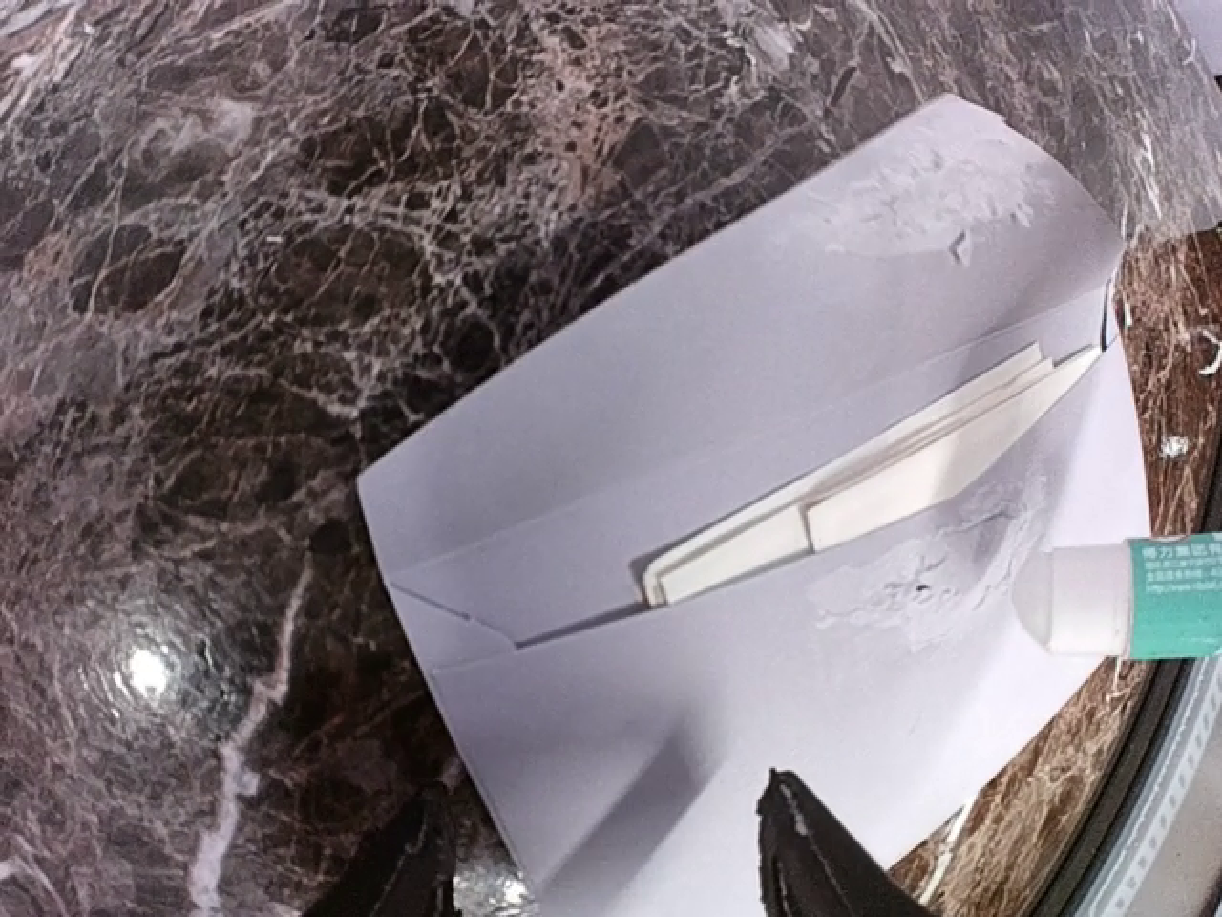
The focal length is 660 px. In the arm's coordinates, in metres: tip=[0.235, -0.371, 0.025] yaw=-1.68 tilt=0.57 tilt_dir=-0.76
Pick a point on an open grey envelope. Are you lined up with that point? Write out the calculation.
Open grey envelope: pixel (631, 726)
Spot straight below the gripper: (589, 784)
Gap right in the picture ≈ 0.007 m
Gap up in the picture ≈ 0.010 m
Picture right, in the arm's axes = (cos(yaw), sin(yaw)) = (cos(-1.68), sin(-1.68)) = (-0.109, -0.994)
Picture up, in the arm's axes = (-sin(yaw), cos(yaw)) = (0.994, -0.109)
Move = gap right * picture right + gap up * picture up = 0.007 * (-0.109, -0.994) + 0.010 * (0.994, -0.109) = (0.009, -0.008) m
Target = tip + move = (0.235, -0.371) + (0.009, -0.008) = (0.244, -0.379) m
Length of the move = sqrt(0.009^2 + (-0.008)^2) = 0.012 m
Lined up (within 0.02 m)? 0.012 < 0.02, so yes
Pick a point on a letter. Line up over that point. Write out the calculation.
Letter: pixel (898, 480)
Spot straight below the gripper: (589, 784)
Gap right in the picture ≈ 0.065 m
Gap up in the picture ≈ 0.049 m
Picture right, in the arm's axes = (cos(yaw), sin(yaw)) = (cos(-1.68), sin(-1.68)) = (-0.109, -0.994)
Picture up, in the arm's axes = (-sin(yaw), cos(yaw)) = (0.994, -0.109)
Move = gap right * picture right + gap up * picture up = 0.065 * (-0.109, -0.994) + 0.049 * (0.994, -0.109) = (0.042, -0.070) m
Target = tip + move = (0.235, -0.371) + (0.042, -0.070) = (0.277, -0.441) m
Length of the move = sqrt(0.042^2 + (-0.070)^2) = 0.082 m
Lined up already (within 0.02 m)? 0.082 >= 0.02, so no
